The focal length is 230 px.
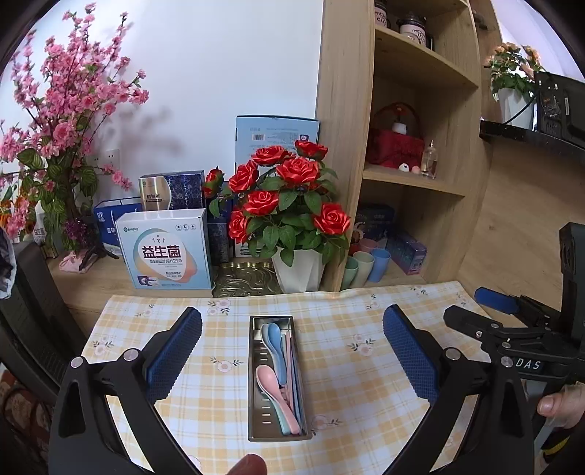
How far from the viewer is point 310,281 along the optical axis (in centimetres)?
60.1

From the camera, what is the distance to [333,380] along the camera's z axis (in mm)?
383

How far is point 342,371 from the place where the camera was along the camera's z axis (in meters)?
0.40

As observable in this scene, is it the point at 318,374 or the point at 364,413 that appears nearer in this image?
the point at 364,413

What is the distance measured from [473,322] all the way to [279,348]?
387mm

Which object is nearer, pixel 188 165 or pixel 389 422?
pixel 389 422

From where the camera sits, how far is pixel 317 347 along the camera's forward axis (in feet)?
1.51

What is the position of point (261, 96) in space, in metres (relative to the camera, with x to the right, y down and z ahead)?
(-0.101, -0.511, 0.661)

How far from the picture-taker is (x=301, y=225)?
0.45 metres

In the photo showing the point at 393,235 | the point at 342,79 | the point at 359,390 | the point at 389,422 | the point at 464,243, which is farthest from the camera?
the point at 393,235

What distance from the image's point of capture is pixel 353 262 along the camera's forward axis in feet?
2.15

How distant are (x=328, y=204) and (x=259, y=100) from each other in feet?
1.66

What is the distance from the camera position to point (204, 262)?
0.60 m

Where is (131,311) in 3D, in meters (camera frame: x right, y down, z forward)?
(-0.427, 0.184, 0.474)

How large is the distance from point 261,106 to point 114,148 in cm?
60.5

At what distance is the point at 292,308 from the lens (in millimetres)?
564

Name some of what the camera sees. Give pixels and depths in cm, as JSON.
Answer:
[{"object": "narrow slotted steel tray", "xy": [256, 402], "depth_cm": 32.9}, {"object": "checked tablecloth", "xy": [347, 395], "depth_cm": 35.1}]

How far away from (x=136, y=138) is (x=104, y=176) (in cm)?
21.7
